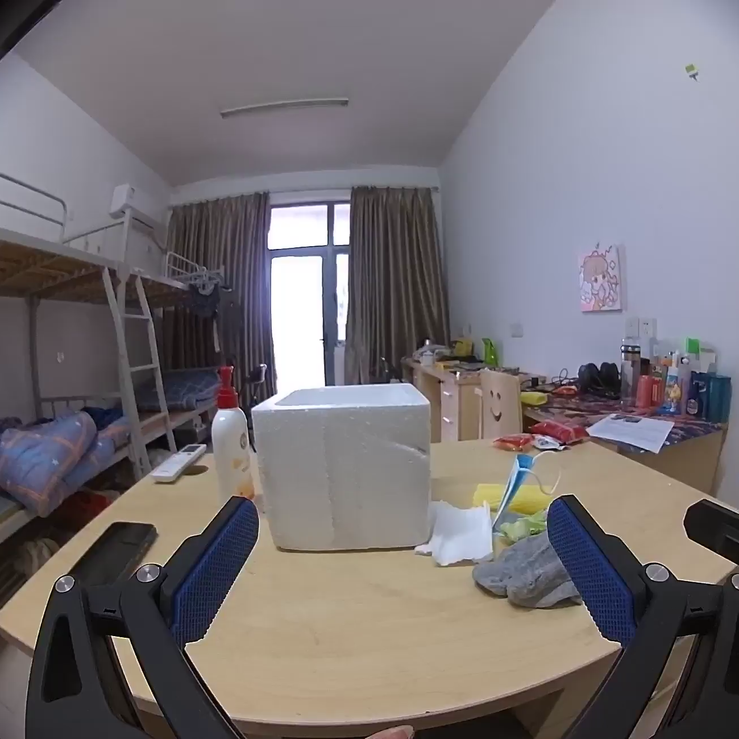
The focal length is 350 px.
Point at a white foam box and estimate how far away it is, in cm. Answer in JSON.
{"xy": [345, 466], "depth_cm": 33.9}
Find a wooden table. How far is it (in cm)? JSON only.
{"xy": [343, 626], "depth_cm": 24.4}
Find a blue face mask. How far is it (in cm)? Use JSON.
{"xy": [522, 478], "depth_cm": 37.2}
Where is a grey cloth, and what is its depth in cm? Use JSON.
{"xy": [530, 572], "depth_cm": 25.9}
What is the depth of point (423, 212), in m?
3.701
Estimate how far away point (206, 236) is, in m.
3.327
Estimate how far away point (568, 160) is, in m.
1.407
